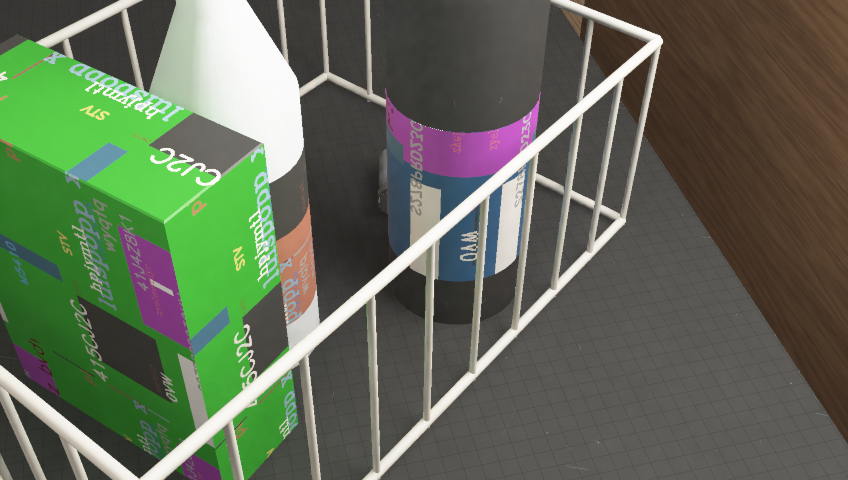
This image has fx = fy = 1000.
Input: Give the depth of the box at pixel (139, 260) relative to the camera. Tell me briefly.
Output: I'd estimate 0.438 m.
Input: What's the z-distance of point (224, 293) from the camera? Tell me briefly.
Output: Approximately 0.466 m.
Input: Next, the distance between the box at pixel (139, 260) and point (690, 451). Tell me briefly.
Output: approx 0.331 m
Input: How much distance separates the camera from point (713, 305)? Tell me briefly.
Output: 0.663 m, roughly.
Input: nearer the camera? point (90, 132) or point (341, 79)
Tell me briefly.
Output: Point (90, 132), it seems.
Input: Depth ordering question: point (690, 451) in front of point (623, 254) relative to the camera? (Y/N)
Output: Y
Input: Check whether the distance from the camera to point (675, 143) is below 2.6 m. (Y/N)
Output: Y
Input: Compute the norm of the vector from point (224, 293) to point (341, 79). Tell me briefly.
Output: Close to 0.399 m.
